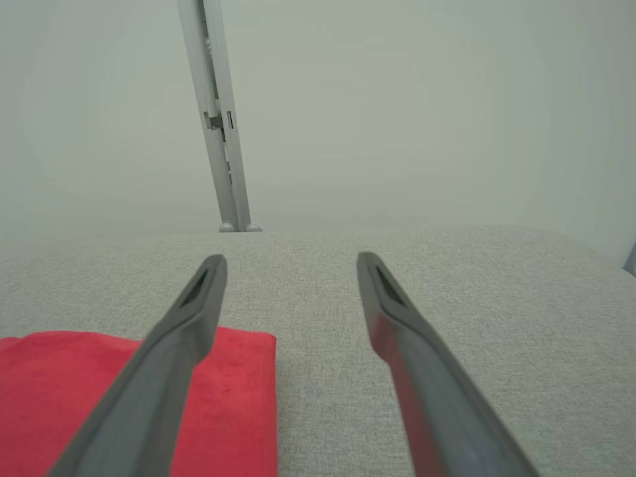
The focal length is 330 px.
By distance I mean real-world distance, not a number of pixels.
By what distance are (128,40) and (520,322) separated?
794 millimetres

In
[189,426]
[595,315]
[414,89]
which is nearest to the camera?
[189,426]

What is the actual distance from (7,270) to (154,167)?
1.338ft

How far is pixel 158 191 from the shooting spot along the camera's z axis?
762mm

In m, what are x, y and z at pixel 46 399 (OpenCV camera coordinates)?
(-0.159, 0.095, 0.171)

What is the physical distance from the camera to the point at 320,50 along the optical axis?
24.39 inches

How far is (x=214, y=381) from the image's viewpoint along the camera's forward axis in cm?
19.1

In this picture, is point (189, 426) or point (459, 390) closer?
point (459, 390)

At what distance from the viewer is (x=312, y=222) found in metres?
0.79

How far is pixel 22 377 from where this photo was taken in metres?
0.18

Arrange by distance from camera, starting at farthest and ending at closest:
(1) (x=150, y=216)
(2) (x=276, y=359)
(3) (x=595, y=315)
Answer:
(1) (x=150, y=216) → (3) (x=595, y=315) → (2) (x=276, y=359)

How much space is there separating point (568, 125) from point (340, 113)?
453 millimetres

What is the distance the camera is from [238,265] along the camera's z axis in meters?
0.38

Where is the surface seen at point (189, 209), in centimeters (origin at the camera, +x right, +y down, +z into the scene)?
(-31.9, -7.4, 78.4)

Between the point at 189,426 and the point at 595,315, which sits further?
the point at 595,315

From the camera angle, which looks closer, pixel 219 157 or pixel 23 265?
pixel 23 265

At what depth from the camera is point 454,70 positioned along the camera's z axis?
2.105 feet

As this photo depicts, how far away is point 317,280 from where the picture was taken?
350mm

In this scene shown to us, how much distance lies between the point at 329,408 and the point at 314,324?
79 millimetres

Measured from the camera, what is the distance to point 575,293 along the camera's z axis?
33.8cm

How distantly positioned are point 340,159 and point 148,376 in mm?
692

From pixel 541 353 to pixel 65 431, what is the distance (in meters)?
0.33

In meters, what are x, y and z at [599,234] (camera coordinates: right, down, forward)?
(0.644, -0.009, 0.807)
